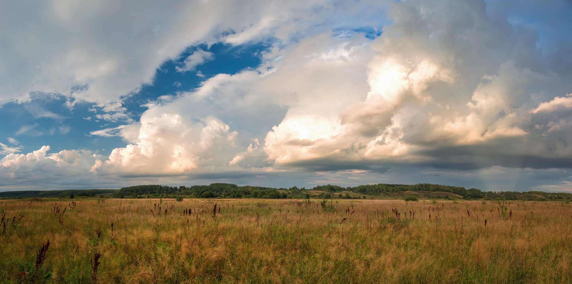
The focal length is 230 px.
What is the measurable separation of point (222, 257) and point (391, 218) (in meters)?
10.3

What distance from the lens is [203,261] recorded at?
5680 millimetres

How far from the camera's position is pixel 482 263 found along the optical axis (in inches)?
241

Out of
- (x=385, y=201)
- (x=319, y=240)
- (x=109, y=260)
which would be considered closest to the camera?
(x=109, y=260)

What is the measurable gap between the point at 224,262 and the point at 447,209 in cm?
2371

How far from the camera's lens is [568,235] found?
8867 mm

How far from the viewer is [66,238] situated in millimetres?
8180

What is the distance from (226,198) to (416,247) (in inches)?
2996

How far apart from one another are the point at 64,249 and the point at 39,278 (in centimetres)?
292

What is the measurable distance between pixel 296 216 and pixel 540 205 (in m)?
31.7

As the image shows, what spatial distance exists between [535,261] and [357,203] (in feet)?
83.3

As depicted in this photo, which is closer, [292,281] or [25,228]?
[292,281]

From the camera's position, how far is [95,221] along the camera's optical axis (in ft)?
39.7

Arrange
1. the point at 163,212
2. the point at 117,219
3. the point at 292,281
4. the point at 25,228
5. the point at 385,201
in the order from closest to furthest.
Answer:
the point at 292,281 < the point at 25,228 < the point at 117,219 < the point at 163,212 < the point at 385,201

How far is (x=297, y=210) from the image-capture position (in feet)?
58.6

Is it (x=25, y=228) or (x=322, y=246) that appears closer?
(x=322, y=246)

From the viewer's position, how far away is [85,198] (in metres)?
60.3

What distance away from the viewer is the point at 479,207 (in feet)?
76.6

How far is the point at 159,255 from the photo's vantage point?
6.33 m

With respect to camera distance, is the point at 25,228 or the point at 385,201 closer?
the point at 25,228

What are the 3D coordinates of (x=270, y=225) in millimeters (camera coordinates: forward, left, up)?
(9547, 643, -3534)

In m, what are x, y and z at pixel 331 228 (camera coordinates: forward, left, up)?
(9.94, -1.97, -3.79)

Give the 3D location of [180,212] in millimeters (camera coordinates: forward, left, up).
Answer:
(16641, 7721, -5196)
